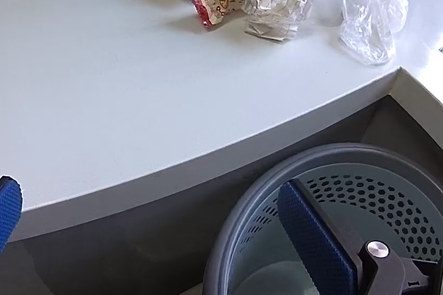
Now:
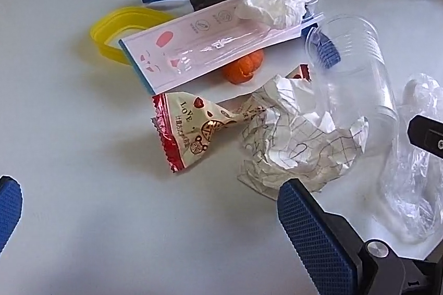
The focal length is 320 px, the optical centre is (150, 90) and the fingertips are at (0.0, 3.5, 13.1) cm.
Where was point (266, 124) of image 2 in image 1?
out of view
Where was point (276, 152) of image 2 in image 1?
[264, 6]
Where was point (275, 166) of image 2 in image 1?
[264, 10]
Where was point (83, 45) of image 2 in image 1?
out of view
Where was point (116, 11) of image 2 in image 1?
out of view
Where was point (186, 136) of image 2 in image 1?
[211, 6]
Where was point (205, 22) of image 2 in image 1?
out of view
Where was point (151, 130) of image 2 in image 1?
[188, 13]
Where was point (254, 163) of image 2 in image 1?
[252, 14]
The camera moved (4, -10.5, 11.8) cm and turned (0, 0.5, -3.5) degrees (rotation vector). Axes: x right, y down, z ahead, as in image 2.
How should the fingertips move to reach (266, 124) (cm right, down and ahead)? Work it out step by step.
In image 1: out of view, so can't triangulate
Depth by eye: about 15.7 cm
Right of the camera: about 6.0 cm
Down from the camera: about 1.8 cm
Offset = (right, down, depth) - fingertips = (6.0, 1.8, 15.7) - (0.0, 3.5, 13.1) = (6.0, -1.7, 2.6) cm
Is that point where the fingertips would close? no
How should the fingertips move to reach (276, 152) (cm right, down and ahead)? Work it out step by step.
In image 1: (264, 6)
Lens distortion: too large to triangulate
Depth by eye: about 15.5 cm
Right of the camera: about 6.6 cm
Down from the camera: about 3.3 cm
Offset = (right, down, depth) - fingertips = (6.6, 3.3, 15.5) - (0.0, 3.5, 13.1) = (6.6, -0.2, 2.4) cm
Is that point where the fingertips would close? no
